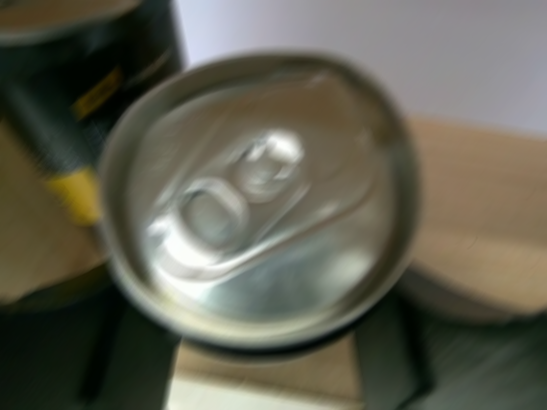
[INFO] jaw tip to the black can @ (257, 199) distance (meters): 0.071
